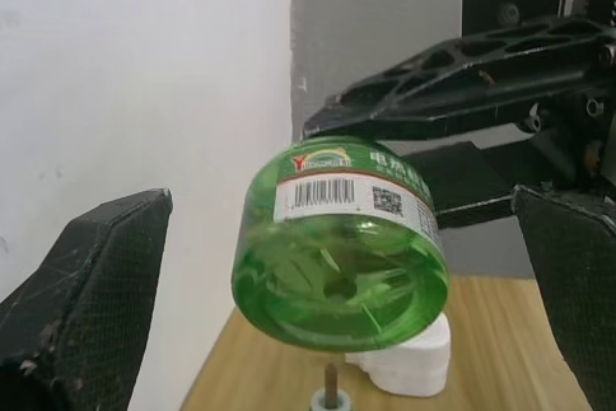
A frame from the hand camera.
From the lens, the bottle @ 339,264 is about 10 cm away.
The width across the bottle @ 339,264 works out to 4 cm.
